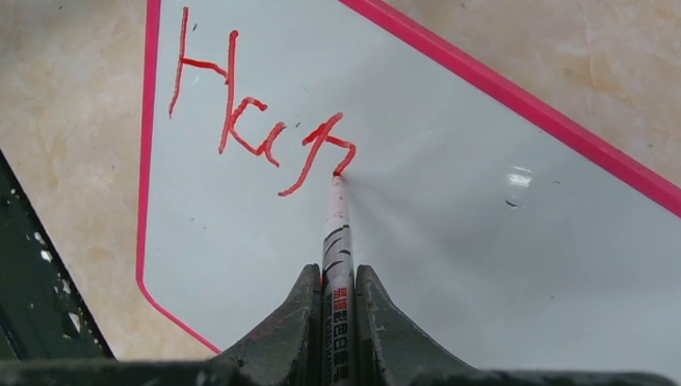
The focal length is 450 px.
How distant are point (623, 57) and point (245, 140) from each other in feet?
1.057

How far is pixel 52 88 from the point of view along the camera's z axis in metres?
0.398

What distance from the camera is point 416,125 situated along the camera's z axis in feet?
0.532

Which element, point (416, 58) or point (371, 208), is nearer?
point (416, 58)

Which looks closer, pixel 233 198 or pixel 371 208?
pixel 371 208

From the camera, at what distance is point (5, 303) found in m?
0.376

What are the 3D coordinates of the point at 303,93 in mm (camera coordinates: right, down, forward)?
(-15, -39, 178)

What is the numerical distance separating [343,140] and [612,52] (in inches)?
11.71

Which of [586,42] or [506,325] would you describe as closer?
[506,325]

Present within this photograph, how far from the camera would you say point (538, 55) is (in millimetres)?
364

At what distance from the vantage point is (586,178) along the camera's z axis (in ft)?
0.468

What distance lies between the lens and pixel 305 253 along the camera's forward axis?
228mm

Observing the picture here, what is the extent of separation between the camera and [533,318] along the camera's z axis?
0.182 meters

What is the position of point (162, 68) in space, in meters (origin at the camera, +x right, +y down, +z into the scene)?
(-0.080, -0.056, 0.207)

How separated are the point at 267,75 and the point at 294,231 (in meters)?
0.078

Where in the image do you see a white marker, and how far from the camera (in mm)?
(336, 241), 149 mm

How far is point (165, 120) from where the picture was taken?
0.735 ft

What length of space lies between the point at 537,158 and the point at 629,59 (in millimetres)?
285
